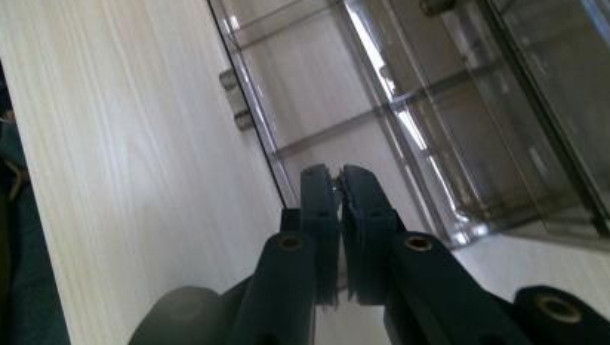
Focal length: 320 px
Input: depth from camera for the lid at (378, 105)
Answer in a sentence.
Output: The z-distance from the camera to the lid at (378, 105) is 7.0 in.
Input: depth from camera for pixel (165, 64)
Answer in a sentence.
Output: The z-distance from the camera to pixel (165, 64) is 7.9 in.
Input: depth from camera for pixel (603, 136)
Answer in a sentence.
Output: The z-distance from the camera to pixel (603, 136) is 3.5 in.
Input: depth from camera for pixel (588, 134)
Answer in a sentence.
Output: The z-distance from the camera to pixel (588, 134) is 3.7 in.
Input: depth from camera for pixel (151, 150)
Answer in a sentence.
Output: The z-distance from the camera to pixel (151, 150) is 7.7 in.
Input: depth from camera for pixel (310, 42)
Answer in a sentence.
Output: The z-distance from the camera to pixel (310, 42) is 7.4 in.
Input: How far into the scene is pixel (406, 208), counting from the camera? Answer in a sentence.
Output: In this image, the depth of pixel (406, 208) is roughly 6.7 in.
